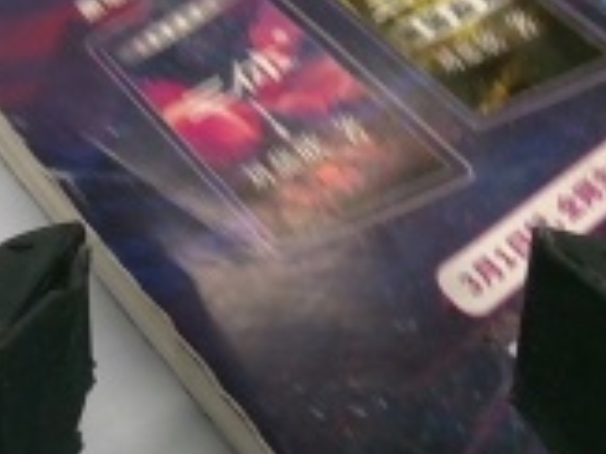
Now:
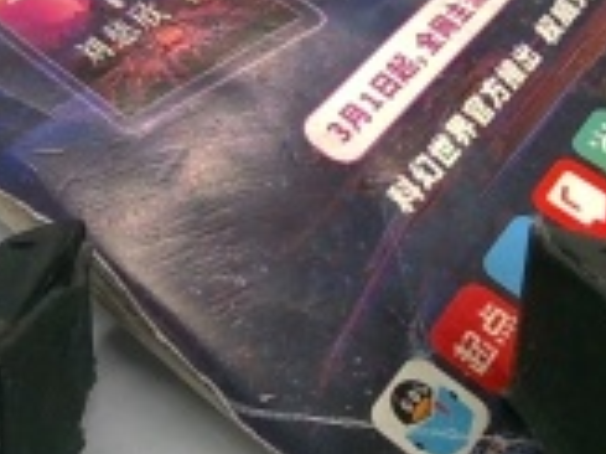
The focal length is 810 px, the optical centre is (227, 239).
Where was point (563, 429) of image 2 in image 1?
on the gripper
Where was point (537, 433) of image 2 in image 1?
on the gripper
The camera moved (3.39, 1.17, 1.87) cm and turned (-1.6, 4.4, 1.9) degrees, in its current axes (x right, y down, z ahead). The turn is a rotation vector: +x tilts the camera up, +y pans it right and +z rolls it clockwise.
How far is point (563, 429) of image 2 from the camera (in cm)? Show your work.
Match in image 1: it moves with the camera, so can't triangulate
Estimated depth ≈ 8.1 cm
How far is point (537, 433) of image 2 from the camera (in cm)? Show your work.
Match in image 1: it moves with the camera, so can't triangulate
Estimated depth ≈ 8.8 cm
